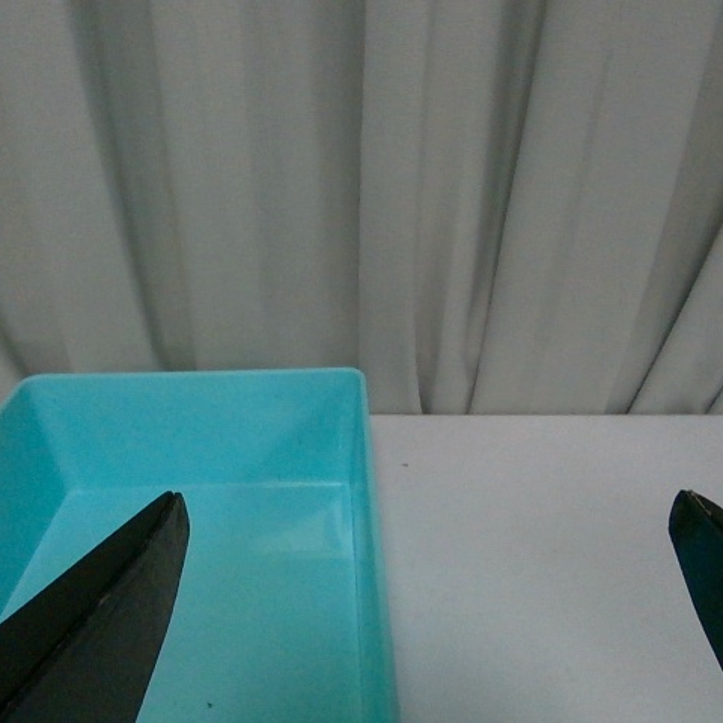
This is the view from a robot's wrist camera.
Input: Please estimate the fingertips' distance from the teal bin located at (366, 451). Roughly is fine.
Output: I estimate 258 millimeters.
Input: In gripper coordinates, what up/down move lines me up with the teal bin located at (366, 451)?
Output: It's 151 millimeters down.
